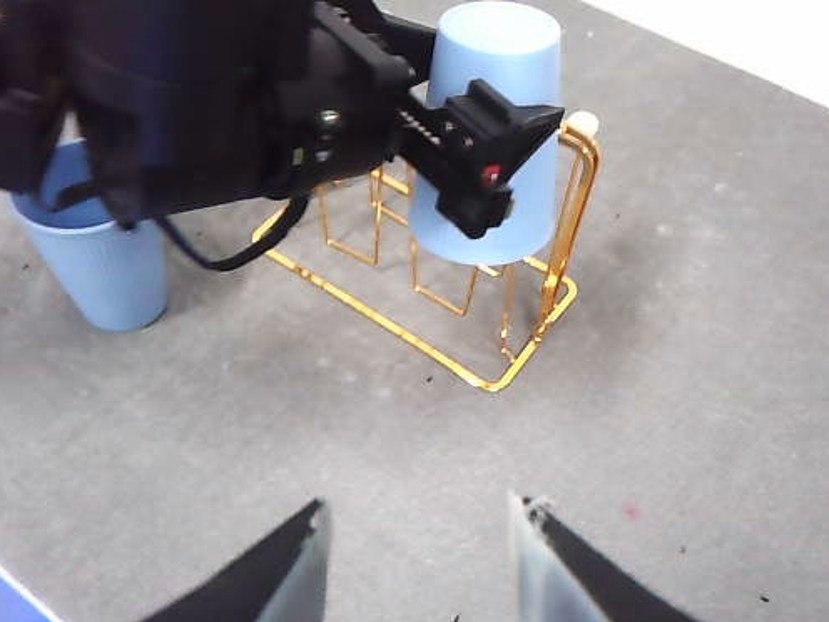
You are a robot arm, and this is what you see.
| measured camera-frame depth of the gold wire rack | 61.6cm |
